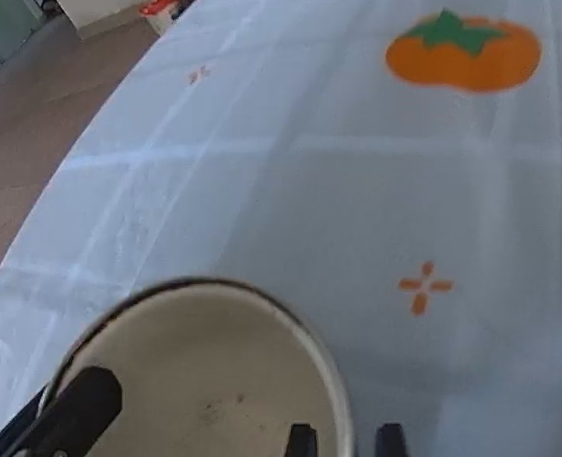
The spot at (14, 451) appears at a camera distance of 10.6 centimetres.
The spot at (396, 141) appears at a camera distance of 21.3 centimetres.
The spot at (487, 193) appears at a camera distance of 17.6 centimetres.
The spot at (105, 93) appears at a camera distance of 254.6 centimetres.
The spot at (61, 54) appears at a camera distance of 363.3 centimetres.
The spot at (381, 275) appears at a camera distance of 17.2 centimetres.
